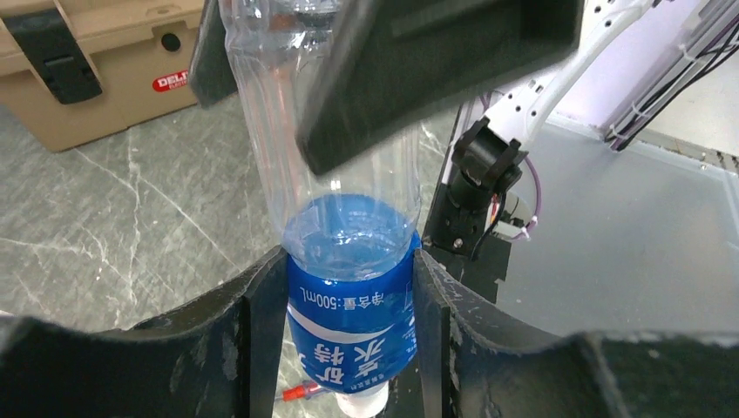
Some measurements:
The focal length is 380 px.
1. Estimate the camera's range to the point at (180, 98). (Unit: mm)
Approx. 596 mm.
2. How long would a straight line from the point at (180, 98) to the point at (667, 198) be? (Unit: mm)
Approx. 845 mm.
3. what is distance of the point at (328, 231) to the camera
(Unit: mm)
Approx. 124 mm.
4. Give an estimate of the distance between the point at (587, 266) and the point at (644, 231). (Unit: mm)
Approx. 144 mm.
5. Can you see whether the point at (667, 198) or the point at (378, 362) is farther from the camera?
The point at (667, 198).
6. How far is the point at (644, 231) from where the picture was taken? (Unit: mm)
Approx. 606 mm.
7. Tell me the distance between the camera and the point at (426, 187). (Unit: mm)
Approx. 594 mm.
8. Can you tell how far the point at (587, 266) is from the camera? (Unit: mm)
Approx. 552 mm.
